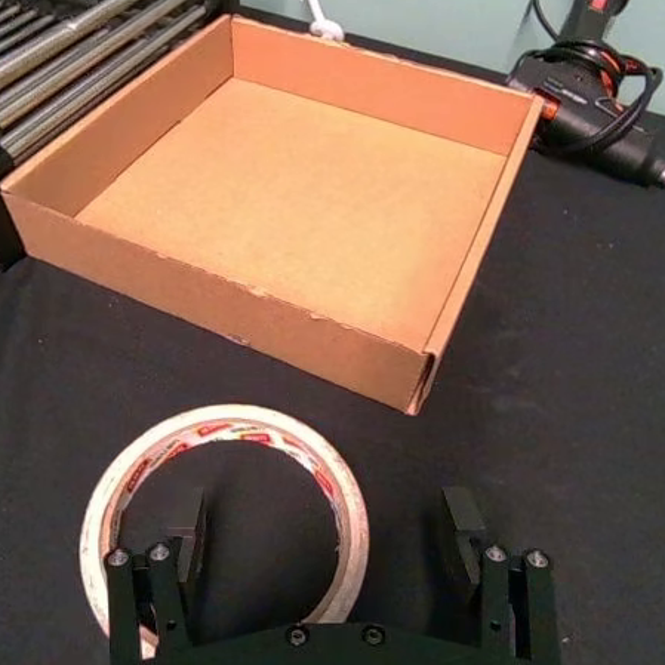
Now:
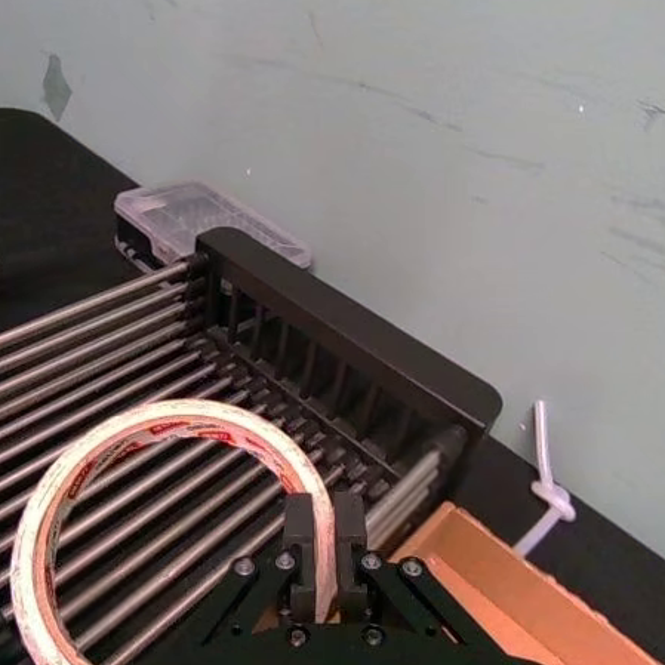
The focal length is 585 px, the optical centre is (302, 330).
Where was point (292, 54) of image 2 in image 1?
out of view
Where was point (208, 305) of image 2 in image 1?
out of view
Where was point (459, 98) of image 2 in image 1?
out of view
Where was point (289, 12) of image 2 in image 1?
out of view
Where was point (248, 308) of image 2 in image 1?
out of view
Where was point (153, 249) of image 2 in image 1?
out of view
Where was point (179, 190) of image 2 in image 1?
out of view
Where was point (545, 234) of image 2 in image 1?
out of view
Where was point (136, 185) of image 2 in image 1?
out of view
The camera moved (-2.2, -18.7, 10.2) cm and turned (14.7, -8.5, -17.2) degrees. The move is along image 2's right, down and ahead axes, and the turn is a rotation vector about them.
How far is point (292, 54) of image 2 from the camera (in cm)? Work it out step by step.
In image 1: out of view, so can't triangulate
Estimated depth ~ 42.0 cm
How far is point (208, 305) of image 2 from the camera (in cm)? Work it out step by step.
In image 1: out of view, so can't triangulate
Estimated depth ~ 40.5 cm
